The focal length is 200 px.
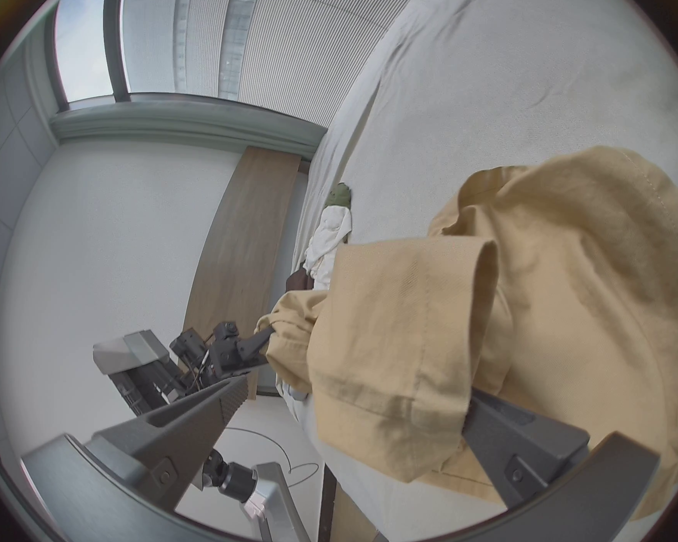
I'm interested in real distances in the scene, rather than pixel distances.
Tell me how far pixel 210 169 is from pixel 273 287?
36.53 inches

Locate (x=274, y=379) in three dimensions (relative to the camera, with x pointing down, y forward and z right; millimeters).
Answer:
(528, 873, -320)

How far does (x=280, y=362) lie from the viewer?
0.21 meters

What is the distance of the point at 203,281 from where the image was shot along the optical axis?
86.5 cm

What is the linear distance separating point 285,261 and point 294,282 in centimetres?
47.4

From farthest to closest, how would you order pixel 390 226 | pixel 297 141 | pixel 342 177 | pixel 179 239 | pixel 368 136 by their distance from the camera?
pixel 297 141, pixel 179 239, pixel 342 177, pixel 368 136, pixel 390 226

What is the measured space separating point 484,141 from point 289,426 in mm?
1101

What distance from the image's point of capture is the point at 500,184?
0.13 meters

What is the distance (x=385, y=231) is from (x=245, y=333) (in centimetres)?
84.5

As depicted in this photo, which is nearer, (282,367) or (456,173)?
(456,173)

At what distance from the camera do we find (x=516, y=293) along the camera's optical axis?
0.10 metres

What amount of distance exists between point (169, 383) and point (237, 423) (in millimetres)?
676

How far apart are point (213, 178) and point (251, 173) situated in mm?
260

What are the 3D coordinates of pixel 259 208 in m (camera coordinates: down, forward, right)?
(-0.359, 1.075, -0.454)

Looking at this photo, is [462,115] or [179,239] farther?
[179,239]

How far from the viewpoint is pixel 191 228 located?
0.95 meters

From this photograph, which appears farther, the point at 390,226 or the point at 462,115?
the point at 390,226

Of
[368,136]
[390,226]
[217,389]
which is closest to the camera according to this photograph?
[217,389]

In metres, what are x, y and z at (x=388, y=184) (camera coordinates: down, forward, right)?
(-0.142, 0.307, 0.081)

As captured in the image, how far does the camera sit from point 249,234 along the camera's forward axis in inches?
39.93

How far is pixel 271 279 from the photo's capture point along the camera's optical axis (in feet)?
3.23

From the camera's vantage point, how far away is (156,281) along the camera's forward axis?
797 millimetres

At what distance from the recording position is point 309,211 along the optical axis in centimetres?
93.0
